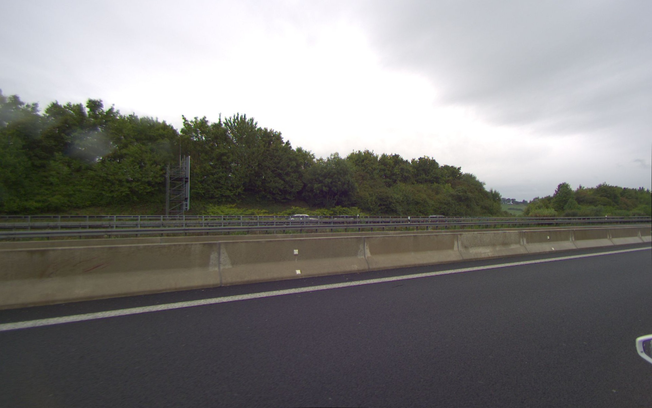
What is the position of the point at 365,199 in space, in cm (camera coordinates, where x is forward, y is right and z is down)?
(5556, 623, -116)

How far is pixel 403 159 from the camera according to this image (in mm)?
69606

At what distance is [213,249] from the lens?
648 centimetres

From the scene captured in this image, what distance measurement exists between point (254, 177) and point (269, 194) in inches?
125

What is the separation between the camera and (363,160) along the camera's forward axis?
62.7 m

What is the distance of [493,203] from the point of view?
72.2 m

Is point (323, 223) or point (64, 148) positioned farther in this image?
point (64, 148)

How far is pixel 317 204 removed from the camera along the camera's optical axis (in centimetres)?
5177

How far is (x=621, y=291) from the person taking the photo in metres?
6.31

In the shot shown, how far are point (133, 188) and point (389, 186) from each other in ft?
137

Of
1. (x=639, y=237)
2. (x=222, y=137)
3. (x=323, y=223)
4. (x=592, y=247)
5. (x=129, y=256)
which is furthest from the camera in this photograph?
(x=222, y=137)

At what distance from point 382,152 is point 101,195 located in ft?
156

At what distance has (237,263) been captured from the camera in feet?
21.8

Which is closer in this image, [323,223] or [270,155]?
[323,223]

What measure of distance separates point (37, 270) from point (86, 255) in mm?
628

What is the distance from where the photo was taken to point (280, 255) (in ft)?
23.4

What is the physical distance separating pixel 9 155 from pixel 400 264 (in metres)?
40.6

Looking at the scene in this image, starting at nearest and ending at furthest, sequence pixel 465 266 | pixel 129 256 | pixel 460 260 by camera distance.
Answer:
pixel 129 256, pixel 465 266, pixel 460 260

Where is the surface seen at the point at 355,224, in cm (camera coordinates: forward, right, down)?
(2718, 216, 139)

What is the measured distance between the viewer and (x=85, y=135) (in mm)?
39059

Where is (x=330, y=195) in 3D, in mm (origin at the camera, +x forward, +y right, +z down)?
(51412, 349, -1577)

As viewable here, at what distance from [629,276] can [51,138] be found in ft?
155
